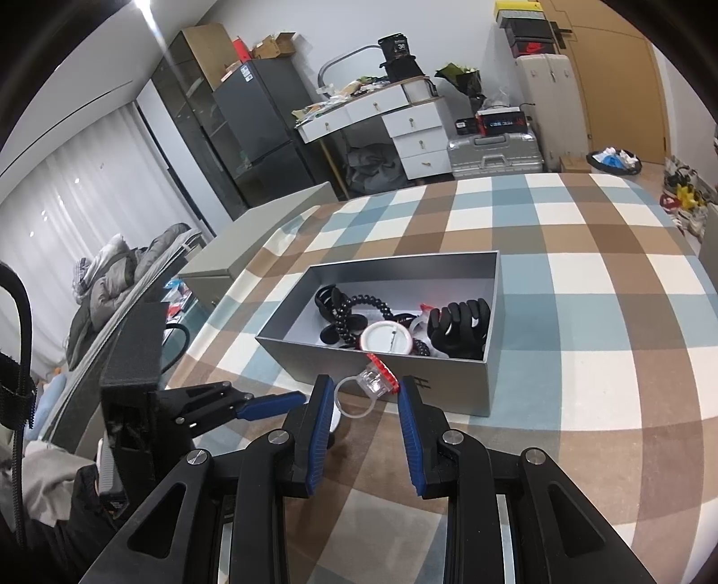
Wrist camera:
The camera's distance to the surface at <371, 382> comes out to 12.7 centimeters.
The direct distance between the surface at <353, 169> and the surface at <371, 382> works out to 205.7 centimeters.
Between the surface at <408, 124> and the surface at <530, 215>, the one that comes first in depth is the surface at <530, 215>.
The estimated distance from the surface at <530, 215> to the surface at <408, 124> is 140.7 centimeters.
